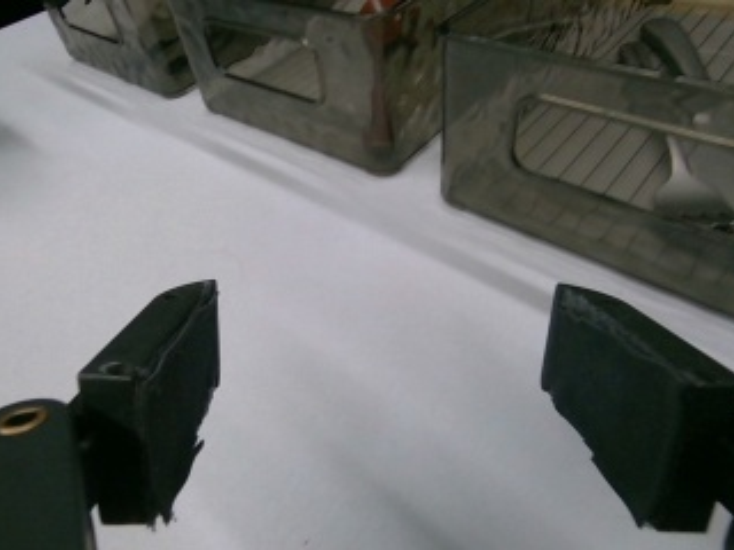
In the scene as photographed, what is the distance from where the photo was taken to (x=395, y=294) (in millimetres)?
196

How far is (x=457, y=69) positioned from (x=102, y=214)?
0.624 feet

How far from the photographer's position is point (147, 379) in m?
0.064

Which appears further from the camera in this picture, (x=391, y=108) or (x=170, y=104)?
(x=170, y=104)

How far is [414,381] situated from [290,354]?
1.82 inches

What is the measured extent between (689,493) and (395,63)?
0.609 feet

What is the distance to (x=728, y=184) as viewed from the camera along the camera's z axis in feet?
0.714

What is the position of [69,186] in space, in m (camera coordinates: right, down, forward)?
(-0.170, -0.051, 0.272)

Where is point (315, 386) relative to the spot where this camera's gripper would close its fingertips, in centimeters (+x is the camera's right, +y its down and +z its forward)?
(-1.9, 3.0, 6.0)

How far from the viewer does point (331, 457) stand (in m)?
0.155

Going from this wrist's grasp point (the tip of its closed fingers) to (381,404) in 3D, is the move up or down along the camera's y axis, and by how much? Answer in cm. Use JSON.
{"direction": "down", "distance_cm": 3.4}

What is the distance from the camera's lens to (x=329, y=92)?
0.748ft

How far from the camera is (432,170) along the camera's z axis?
245mm

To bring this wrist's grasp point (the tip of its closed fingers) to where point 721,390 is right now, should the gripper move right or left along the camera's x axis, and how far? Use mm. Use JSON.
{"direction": "right", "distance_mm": 44}

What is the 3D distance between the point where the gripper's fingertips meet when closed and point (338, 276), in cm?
9.4

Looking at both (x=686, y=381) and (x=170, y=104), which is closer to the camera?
(x=686, y=381)

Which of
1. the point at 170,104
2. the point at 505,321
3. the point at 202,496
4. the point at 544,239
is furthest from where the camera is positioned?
the point at 170,104

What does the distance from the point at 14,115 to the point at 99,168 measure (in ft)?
0.409

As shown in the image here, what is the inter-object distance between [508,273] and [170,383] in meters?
0.152

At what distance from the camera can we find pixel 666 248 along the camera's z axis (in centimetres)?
17.1

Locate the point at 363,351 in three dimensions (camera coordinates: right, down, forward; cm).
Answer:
(-0.2, 2.8, 18.0)

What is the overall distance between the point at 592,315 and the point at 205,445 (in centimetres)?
12.8

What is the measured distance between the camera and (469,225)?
0.218m

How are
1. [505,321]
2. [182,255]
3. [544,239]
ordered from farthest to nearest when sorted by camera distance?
[182,255] → [544,239] → [505,321]

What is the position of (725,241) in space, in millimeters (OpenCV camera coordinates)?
(108, -10, 157)

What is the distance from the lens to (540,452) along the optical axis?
5.93 inches
